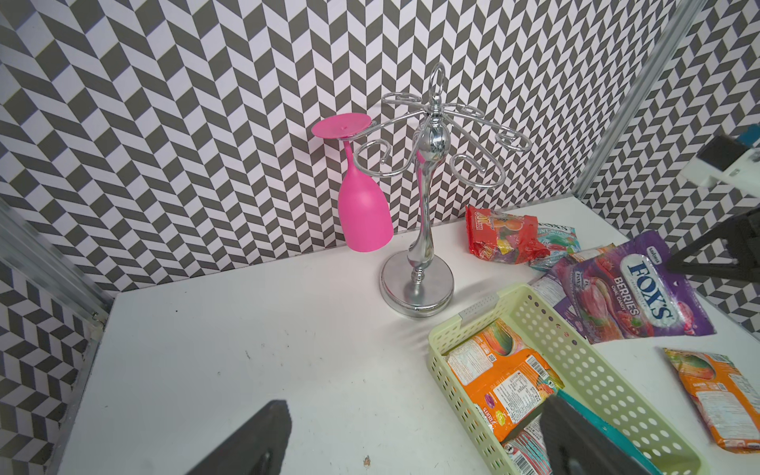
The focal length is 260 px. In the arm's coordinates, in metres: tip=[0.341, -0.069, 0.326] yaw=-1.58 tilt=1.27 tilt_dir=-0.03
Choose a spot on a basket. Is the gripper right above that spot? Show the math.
Basket: at (595, 383)
Spot straight below the gripper: below the picture
Offset right in the picture ≈ 0.300 m
Offset up in the picture ≈ 0.123 m
Picture right, in the arm's axes = (cos(yaw), sin(yaw)) = (cos(-1.58), sin(-1.58)) = (-0.009, -1.000)
Picture up, in the arm's axes = (-sin(yaw), cos(yaw)) = (1.000, -0.009)
Move = offset right × picture right + offset up × picture up = 0.300 × (-0.009, -1.000) + 0.123 × (1.000, -0.009) = (0.120, -0.301) m
Goal = tip + move = (0.341, -0.069) + (0.120, -0.301) = (0.461, -0.370) m
Length of the move = √(0.120² + (-0.301)²) = 0.324 m
Lined up (within 0.02 m)? 0.324 ≥ 0.02, so no
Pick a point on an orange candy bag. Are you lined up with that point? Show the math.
Orange candy bag: at (508, 380)
Spot straight below the gripper: below the picture
Offset right in the picture ≈ 0.191 m
Offset up in the picture ≈ 0.141 m
Picture right, in the arm's axes = (cos(yaw), sin(yaw)) = (cos(-1.58), sin(-1.58)) = (-0.009, -1.000)
Picture up, in the arm's axes = (-sin(yaw), cos(yaw)) = (1.000, -0.009)
Move = offset right × picture right + offset up × picture up = 0.191 × (-0.009, -1.000) + 0.141 × (1.000, -0.009) = (0.139, -0.192) m
Goal = tip + move = (0.341, -0.069) + (0.139, -0.192) = (0.480, -0.261) m
Length of the move = √(0.139² + (-0.192)²) = 0.237 m
Lined up (within 0.02 m)? 0.237 ≥ 0.02, so no
